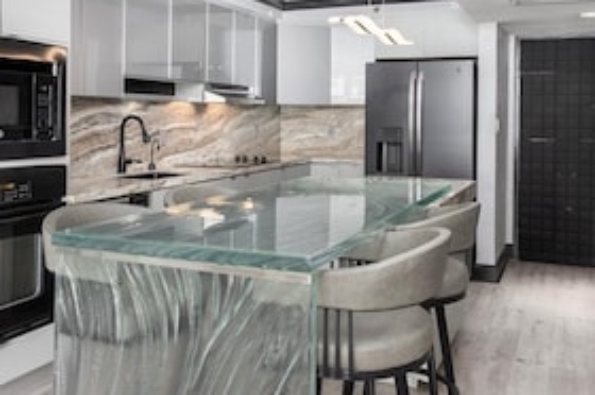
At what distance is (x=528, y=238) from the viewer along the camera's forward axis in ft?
19.5

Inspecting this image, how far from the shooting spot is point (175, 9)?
4.36 m

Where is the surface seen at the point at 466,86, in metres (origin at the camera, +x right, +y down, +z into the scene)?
(1.36, -0.90, 5.05)

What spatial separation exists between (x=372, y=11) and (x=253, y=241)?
156 inches

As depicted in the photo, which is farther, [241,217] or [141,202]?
[141,202]

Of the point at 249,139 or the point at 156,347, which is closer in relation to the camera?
the point at 156,347

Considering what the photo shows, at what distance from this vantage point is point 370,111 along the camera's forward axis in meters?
5.43

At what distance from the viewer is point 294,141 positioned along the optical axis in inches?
250

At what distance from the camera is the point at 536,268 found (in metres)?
5.70

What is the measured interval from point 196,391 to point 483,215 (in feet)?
12.5

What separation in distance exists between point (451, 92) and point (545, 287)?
1693 millimetres

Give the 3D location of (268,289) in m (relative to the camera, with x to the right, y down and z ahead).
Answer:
(-0.07, 0.22, 1.66)

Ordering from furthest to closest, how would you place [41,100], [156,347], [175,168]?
1. [175,168]
2. [41,100]
3. [156,347]

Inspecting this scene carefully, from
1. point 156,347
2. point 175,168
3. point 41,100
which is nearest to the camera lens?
point 156,347

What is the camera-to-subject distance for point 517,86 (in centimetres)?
576

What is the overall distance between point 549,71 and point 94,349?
495 cm

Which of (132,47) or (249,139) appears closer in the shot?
(132,47)

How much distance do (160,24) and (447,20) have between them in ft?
7.75

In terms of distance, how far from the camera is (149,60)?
13.5ft

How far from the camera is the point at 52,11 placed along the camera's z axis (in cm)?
315

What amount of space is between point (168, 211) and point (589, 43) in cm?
459

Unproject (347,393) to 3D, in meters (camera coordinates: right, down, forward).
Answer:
(0.17, 0.66, 2.28)

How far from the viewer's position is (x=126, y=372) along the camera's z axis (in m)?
1.86
